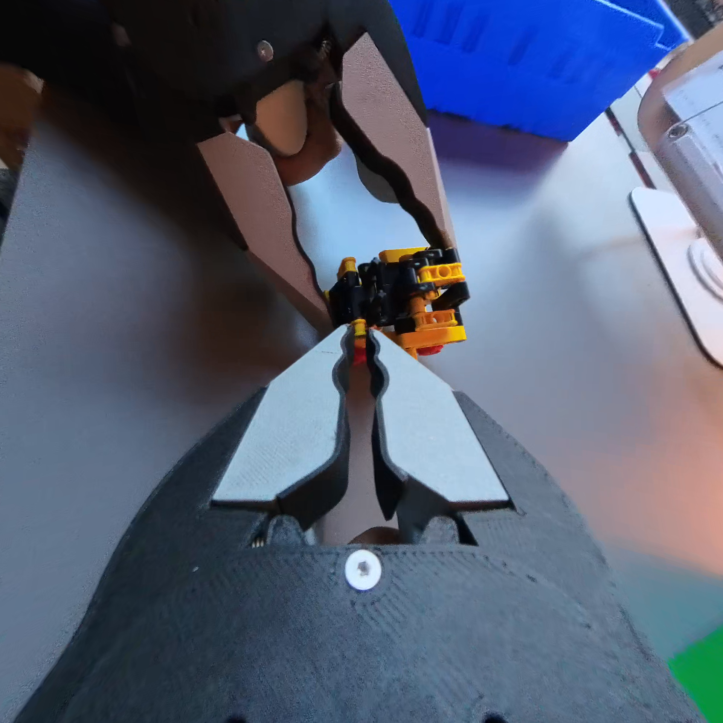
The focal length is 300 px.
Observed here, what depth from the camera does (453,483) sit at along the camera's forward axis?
0.223ft

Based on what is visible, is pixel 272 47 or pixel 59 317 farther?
pixel 59 317

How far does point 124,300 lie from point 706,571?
0.406 metres

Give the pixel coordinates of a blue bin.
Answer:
[528,58]

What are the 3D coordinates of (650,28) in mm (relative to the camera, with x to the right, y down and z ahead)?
(239, -275, 250)

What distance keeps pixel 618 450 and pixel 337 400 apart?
0.791 ft

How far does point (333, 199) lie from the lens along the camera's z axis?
0.230m

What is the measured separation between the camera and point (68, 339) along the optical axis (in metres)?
0.151

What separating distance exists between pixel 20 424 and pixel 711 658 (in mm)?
376

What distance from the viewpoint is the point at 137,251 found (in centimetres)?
17.6

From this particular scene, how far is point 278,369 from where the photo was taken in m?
0.175

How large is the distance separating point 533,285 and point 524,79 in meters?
0.198

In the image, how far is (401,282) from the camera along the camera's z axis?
0.144 meters

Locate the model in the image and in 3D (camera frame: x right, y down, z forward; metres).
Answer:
(403, 297), at (0.020, -0.031, 0.146)

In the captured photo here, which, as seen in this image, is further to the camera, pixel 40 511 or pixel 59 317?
pixel 59 317

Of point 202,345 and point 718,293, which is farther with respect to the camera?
point 718,293

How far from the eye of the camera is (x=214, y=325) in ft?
0.569

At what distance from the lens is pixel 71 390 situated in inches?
5.69

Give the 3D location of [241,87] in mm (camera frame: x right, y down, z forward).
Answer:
(-45, -103, 114)
